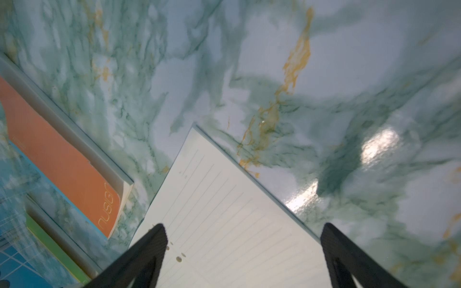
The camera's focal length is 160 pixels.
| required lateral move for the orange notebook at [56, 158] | Left |
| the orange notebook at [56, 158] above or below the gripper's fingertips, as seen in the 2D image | Above |
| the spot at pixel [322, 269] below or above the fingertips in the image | Below |
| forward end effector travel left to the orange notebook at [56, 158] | 11 cm |
